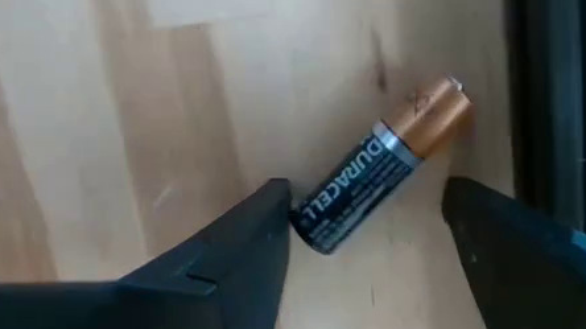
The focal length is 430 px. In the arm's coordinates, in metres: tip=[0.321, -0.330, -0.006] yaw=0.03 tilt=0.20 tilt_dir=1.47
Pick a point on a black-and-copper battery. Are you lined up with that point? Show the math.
Black-and-copper battery: pixel (376, 165)
Going straight down, the gripper lands at: (379, 193)
Offset right in the image ≈ -0.003 m
Offset up in the image ≈ 0.011 m
Image right, in the arm's axes = (cos(yaw), sin(yaw)) = (cos(0.03), sin(0.03)) = (1.000, 0.030)
Image up, in the arm's axes = (-sin(yaw), cos(yaw)) = (-0.030, 1.000)
Move = offset right * image right + offset up * image up = -0.003 * (1.000, 0.030) + 0.011 * (-0.030, 1.000) = (-0.003, 0.011) m
Target = tip + move = (0.321, -0.330) + (-0.003, 0.011) = (0.318, -0.319) m
Length of the move = sqrt((-0.003)^2 + 0.011^2) = 0.011 m
Lined up (within 0.02 m)? 0.011 < 0.02, so yes
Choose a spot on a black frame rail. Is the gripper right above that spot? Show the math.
Black frame rail: pixel (554, 56)
Going straight down, the gripper lands at: (379, 193)
Offset right in the image ≈ 0.034 m
Offset up in the image ≈ 0.035 m
Image right, in the arm's axes = (cos(yaw), sin(yaw)) = (cos(0.03), sin(0.03)) = (1.000, 0.030)
Image up, in the arm's axes = (-sin(yaw), cos(yaw)) = (-0.030, 1.000)
Move = offset right * image right + offset up * image up = 0.034 * (1.000, 0.030) + 0.035 * (-0.030, 1.000) = (0.033, 0.036) m
Target = tip + move = (0.321, -0.330) + (0.033, 0.036) = (0.354, -0.294) m
Length of the move = sqrt(0.033^2 + 0.036^2) = 0.049 m
Lined up (within 0.02 m)? 0.049 >= 0.02, so no
